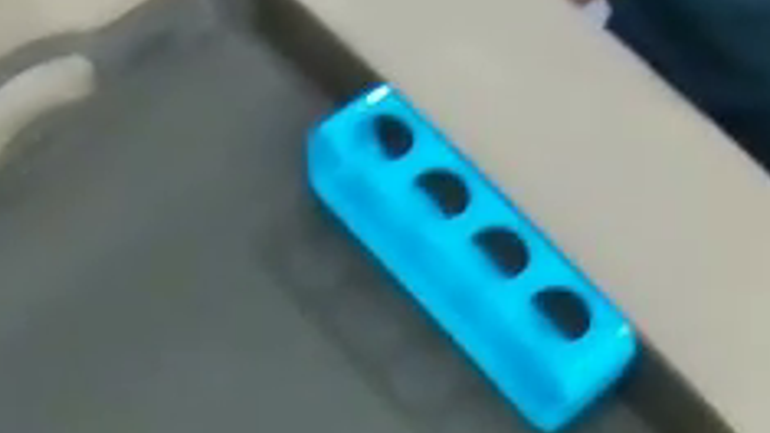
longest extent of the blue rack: 173 mm
